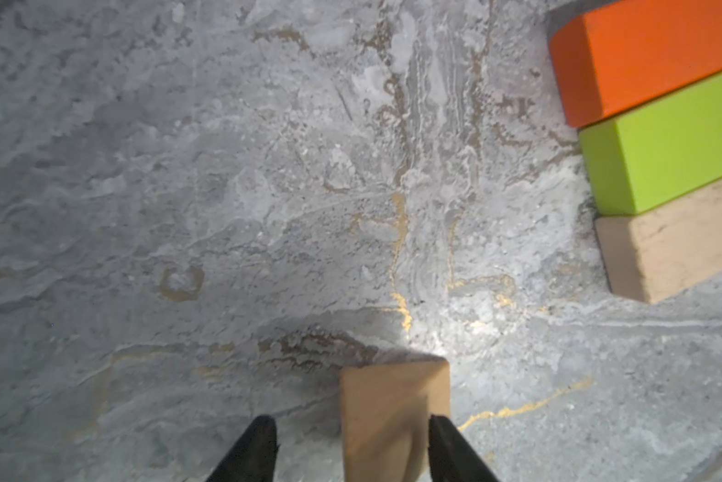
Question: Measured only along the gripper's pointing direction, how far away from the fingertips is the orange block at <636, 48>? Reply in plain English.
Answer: Approximately 2.0 inches.

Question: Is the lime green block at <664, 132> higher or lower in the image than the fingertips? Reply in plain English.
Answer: In the image, the lime green block at <664, 132> appears higher than the fingertips.

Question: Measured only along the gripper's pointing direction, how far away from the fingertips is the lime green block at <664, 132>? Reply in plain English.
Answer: Approximately 1.7 inches.

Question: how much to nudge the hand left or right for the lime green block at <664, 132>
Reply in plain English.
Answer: Looks like 3.9 inches right.

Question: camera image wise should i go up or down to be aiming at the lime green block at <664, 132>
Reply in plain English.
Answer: Shift up.

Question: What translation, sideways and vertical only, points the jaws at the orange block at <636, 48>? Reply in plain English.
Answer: Adjust 3.5 inches right and 3.9 inches up.

